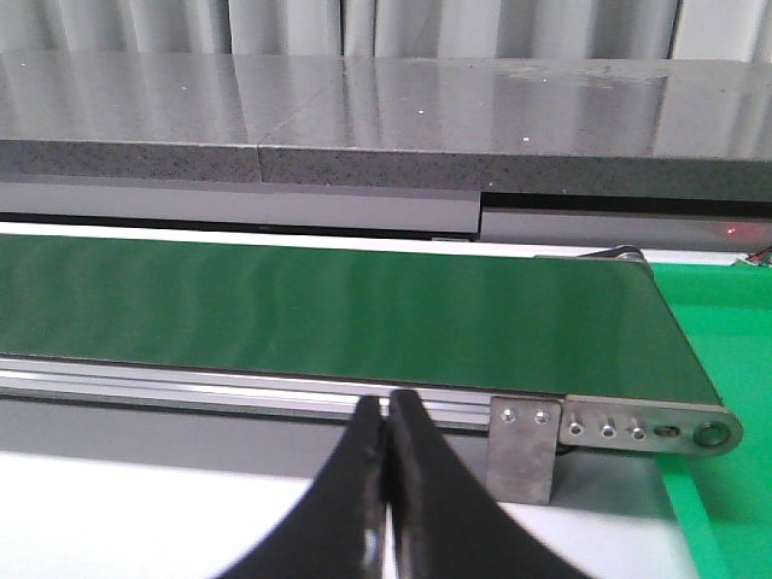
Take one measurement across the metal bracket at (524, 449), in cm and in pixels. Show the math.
Actual span ≈ 3.3 cm
Edges: (489, 447), (555, 452)
Span in pixels = sqrt((555 - 489)^2 + (452 - 447)^2) = 66 px
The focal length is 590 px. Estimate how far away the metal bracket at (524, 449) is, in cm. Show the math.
Distance = focal length * actual span / span in pixels = 590 * 3.3 / 66 = 29.5 cm
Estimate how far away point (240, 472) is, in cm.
34.4
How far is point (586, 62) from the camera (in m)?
1.04
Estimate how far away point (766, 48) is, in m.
1.04
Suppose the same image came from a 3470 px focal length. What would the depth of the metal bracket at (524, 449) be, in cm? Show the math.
Distance = focal length * actual span / span in pixels = 3470 * 3.3 / 66 = 173.5 cm
